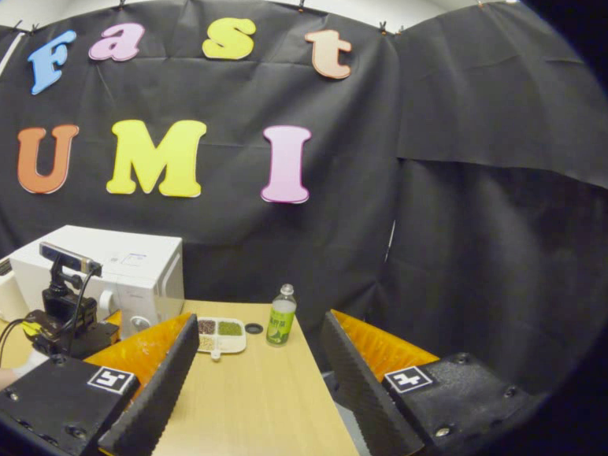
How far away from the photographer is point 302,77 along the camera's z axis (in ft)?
2.571

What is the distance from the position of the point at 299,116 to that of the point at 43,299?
92.2cm

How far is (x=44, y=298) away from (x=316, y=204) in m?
0.845

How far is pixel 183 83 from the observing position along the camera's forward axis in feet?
2.261

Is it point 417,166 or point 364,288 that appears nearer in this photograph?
point 417,166

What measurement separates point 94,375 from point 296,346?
26.72 inches

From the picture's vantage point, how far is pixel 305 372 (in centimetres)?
54.0

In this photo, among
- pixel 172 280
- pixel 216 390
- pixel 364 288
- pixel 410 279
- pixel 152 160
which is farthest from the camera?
pixel 364 288

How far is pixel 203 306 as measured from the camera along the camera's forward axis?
30.20 inches

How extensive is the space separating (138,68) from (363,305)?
1.435 metres

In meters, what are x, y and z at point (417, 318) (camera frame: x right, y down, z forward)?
(0.439, 0.377, 0.828)

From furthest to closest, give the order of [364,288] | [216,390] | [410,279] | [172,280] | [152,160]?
[364,288], [410,279], [152,160], [172,280], [216,390]

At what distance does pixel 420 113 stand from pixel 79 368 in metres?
1.054

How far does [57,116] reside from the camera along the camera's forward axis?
511 mm

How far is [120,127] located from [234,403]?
100.4cm

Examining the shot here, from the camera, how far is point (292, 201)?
88.5 cm

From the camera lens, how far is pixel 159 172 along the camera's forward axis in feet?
2.464

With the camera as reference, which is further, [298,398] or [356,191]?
[356,191]

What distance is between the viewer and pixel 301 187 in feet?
2.885

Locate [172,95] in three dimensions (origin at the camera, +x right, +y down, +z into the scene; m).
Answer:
(-0.442, -0.539, 0.691)

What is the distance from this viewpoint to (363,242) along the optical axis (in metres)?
0.976

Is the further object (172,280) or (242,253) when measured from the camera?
(242,253)

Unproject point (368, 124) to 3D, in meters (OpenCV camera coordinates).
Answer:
(0.266, -0.436, 0.875)
